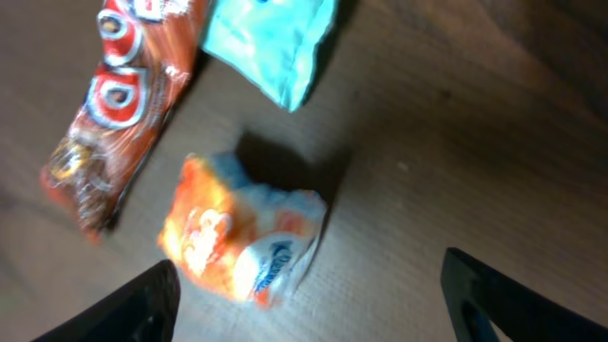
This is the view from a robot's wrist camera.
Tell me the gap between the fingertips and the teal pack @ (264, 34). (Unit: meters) 0.093 m away.
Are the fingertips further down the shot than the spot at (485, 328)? No.
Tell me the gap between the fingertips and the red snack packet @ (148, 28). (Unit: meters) 0.118 m away.
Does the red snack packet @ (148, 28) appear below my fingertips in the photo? No.
